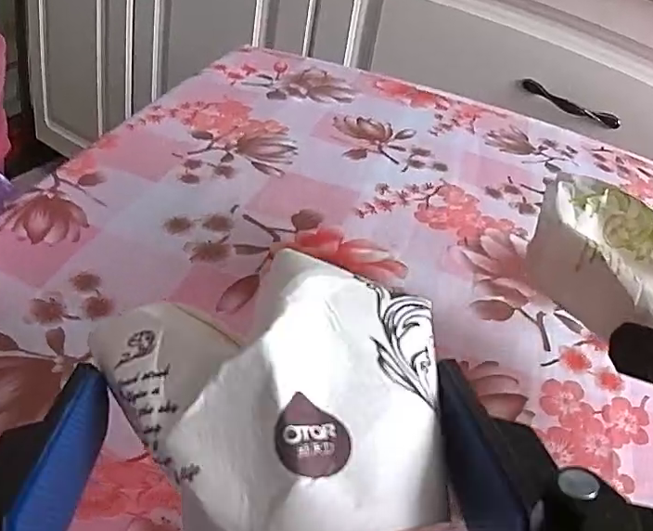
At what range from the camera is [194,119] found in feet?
1.321

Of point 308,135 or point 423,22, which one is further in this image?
point 423,22

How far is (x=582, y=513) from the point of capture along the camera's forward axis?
7.1 centimetres

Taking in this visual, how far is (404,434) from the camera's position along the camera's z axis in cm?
9.3

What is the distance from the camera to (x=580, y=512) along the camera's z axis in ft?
0.233

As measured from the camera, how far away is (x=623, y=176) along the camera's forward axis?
463mm

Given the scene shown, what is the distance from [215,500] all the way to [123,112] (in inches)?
43.34

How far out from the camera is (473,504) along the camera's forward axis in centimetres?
9.0

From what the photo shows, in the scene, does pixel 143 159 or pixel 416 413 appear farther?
pixel 143 159

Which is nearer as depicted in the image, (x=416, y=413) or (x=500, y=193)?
(x=416, y=413)

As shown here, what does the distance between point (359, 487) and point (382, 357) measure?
0.082 feet

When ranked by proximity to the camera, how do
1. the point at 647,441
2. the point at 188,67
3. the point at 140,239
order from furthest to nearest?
the point at 188,67 → the point at 140,239 → the point at 647,441

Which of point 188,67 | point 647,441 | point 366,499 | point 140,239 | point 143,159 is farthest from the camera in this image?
point 188,67

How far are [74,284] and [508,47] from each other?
57.6cm

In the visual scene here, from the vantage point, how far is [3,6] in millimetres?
1180

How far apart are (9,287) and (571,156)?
447mm

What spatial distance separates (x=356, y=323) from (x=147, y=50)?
98.2cm

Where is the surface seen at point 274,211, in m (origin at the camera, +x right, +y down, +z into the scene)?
(-0.030, -0.031, 0.326)

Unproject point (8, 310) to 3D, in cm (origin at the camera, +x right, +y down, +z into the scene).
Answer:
(-14.3, 2.2, 23.0)

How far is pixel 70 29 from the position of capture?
1025mm

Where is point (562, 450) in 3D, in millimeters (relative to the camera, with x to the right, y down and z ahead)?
(102, 80, 222)

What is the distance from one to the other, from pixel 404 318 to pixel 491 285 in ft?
0.682

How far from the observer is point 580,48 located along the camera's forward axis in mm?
586
